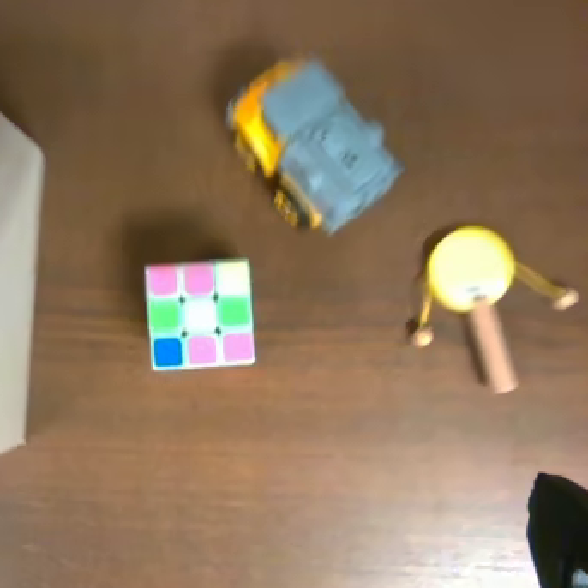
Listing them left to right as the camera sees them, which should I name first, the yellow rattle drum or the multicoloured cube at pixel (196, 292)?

the multicoloured cube

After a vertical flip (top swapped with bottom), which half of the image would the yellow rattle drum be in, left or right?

right

